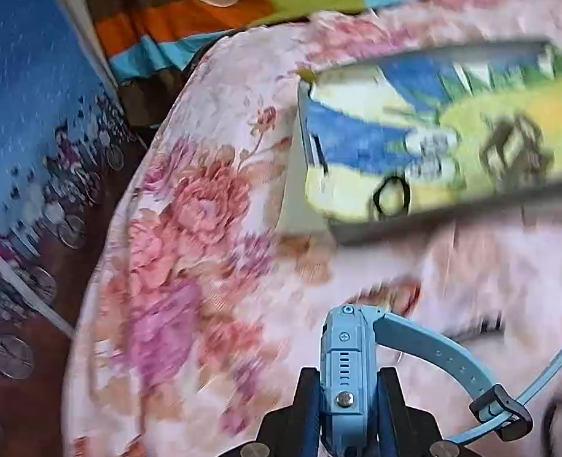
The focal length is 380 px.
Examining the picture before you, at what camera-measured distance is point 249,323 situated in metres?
0.292

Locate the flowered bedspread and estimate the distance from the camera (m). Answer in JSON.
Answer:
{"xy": [182, 249], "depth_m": 0.405}

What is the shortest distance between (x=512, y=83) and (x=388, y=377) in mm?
437

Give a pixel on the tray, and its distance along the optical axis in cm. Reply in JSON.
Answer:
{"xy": [466, 152], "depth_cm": 33.7}

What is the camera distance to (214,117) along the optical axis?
0.531 m

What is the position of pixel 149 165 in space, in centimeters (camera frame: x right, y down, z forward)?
(-21.1, -10.4, 57.4)

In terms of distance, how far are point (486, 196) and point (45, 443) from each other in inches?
35.34

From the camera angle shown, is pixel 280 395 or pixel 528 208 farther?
pixel 528 208

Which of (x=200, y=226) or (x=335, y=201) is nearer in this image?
(x=335, y=201)

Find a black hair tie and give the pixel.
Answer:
(390,197)

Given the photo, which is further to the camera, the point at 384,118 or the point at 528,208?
the point at 384,118

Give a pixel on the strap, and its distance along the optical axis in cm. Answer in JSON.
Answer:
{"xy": [440, 353], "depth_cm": 12.2}

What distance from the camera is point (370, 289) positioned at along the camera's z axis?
0.285m

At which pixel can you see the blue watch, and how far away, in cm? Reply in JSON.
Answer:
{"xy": [347, 378], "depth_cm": 10.2}

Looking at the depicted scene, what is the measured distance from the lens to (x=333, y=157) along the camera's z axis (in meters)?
0.374

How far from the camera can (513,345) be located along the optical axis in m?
0.211

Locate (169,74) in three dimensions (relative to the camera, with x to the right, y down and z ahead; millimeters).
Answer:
(-401, -540, 1210)

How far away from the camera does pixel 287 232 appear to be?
1.173 feet

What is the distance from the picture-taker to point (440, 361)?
4.81 inches

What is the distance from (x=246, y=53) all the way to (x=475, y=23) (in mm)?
456

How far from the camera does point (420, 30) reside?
678 mm

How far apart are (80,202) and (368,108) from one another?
855mm
